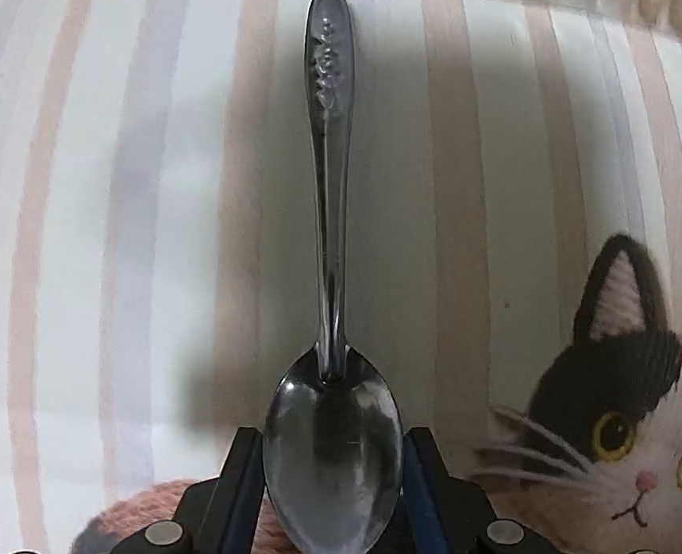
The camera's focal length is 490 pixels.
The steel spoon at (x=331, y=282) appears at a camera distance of 0.121 m.
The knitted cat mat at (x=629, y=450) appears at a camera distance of 0.128 m.
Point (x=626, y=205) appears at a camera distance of 0.140 m.
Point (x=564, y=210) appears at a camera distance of 0.141 m.
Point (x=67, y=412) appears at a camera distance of 0.136 m.
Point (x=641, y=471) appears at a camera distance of 0.127 m.
